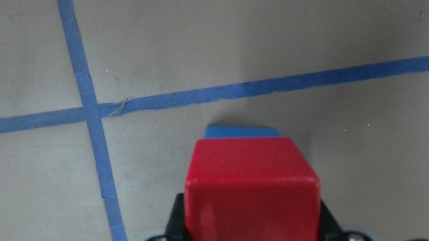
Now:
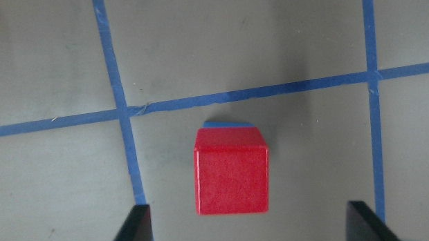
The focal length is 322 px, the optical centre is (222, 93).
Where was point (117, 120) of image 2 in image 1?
[84, 122]
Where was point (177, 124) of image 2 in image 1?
[169, 129]
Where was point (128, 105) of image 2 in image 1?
[99, 101]
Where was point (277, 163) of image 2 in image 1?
hidden
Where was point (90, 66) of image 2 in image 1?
[44, 45]
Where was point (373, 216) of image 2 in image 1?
on the gripper
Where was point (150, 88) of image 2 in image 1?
[130, 77]
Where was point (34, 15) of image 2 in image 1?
out of view
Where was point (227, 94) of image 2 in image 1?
[241, 86]
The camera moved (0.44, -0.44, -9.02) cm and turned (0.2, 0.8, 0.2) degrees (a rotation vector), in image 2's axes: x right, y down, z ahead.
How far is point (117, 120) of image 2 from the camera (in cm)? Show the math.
In image 1: (84, 122)
Lens distortion: small
With the camera's turn undone = (84, 122) rotated by (-0.2, -0.8, -0.2) degrees = (79, 124)
Shift in x = 79 - 117 = -38 px
Pixels from centre = 79 - 222 = -143 px
Depth = (focal length * move right - pixels from centre * move ahead) / shift = (322 * 0.44 - (-143) * (-9.02)) / (-38) = (141.68 - 1289.86) / (-38) = -1148.18 / (-38) = 30.2 cm
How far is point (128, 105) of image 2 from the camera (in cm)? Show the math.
In image 1: (99, 101)
Lens distortion: small
With the camera's turn undone = (99, 101) rotated by (-0.2, -0.8, -0.2) degrees = (94, 103)
Shift in x = 94 - 128 = -34 px
Pixels from centre = 94 - 222 = -128 px
Depth = (focal length * move right - pixels from centre * move ahead) / shift = (322 * 0.44 - (-128) * (-9.02)) / (-34) = (141.68 - 1154.56) / (-34) = -1012.88 / (-34) = 29.8 cm
